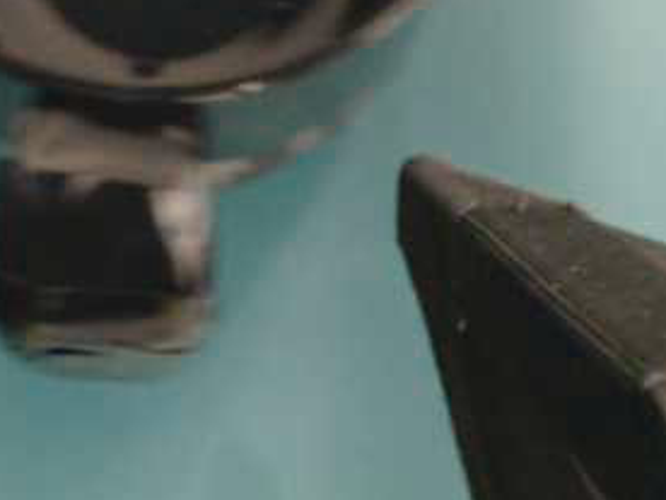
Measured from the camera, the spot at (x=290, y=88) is 13 centimeters away.
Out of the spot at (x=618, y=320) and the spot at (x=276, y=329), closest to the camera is the spot at (x=618, y=320).
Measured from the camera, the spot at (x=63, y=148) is 13 centimeters away.
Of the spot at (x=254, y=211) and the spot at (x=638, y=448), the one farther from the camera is the spot at (x=254, y=211).
